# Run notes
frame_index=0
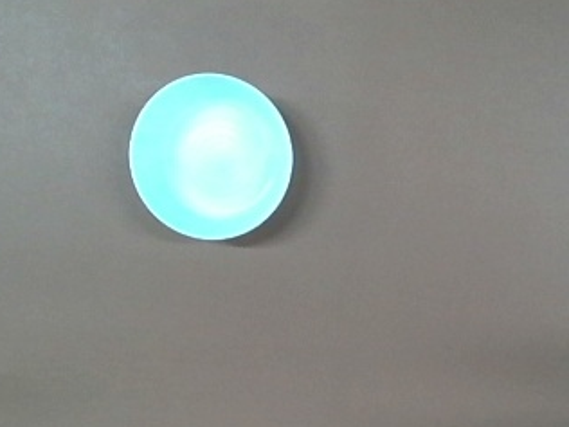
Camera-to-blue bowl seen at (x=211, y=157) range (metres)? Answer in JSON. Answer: {"answer_m": 0.557}
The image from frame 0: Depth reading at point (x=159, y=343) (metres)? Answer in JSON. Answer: {"answer_m": 0.575}
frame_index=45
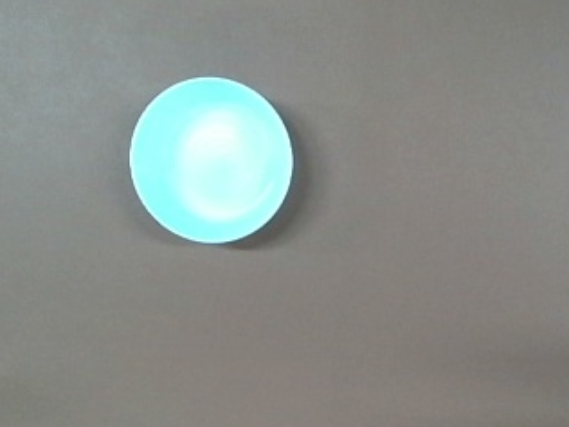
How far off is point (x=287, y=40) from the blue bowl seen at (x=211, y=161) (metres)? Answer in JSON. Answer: {"answer_m": 0.110}
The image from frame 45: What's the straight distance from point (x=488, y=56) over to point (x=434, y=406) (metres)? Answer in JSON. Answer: {"answer_m": 0.283}
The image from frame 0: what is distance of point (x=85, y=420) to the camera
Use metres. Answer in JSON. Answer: {"answer_m": 0.583}
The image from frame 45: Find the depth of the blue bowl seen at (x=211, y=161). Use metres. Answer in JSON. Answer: {"answer_m": 0.559}
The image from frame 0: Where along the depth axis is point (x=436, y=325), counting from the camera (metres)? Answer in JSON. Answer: {"answer_m": 0.554}
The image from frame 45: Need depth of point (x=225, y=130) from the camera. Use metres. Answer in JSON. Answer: {"answer_m": 0.558}
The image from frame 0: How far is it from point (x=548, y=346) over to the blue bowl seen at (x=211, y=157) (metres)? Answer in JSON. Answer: {"answer_m": 0.310}
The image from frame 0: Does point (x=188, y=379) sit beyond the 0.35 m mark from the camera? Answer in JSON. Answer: {"answer": true}
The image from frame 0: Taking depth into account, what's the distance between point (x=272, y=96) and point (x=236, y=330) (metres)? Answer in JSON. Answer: {"answer_m": 0.189}
